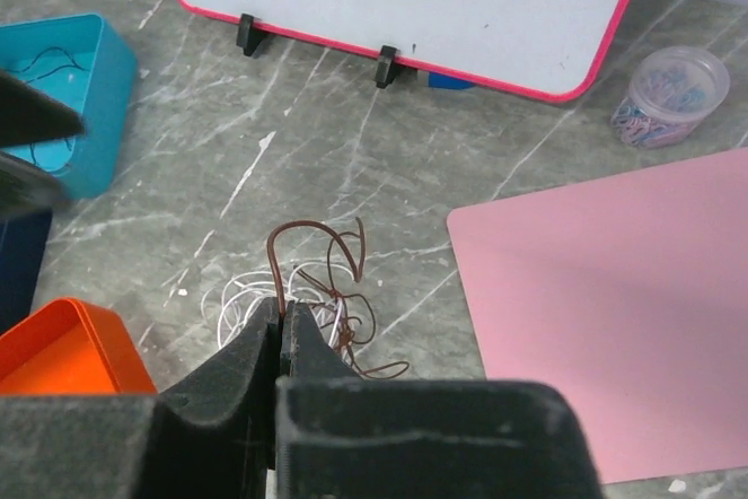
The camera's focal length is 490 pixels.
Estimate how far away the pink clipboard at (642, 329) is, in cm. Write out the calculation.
True size ≈ 21.8 cm
Edges: (610, 177), (673, 475)
Size in the image = √((673 − 610)² + (475 − 177)²) = 305 px
Distance from the camera = focal length × true size ÷ size in the image = 490 × 21.8 ÷ 305 = 35.0 cm
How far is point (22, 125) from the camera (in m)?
0.262
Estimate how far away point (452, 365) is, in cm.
37.6
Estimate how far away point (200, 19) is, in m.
0.544
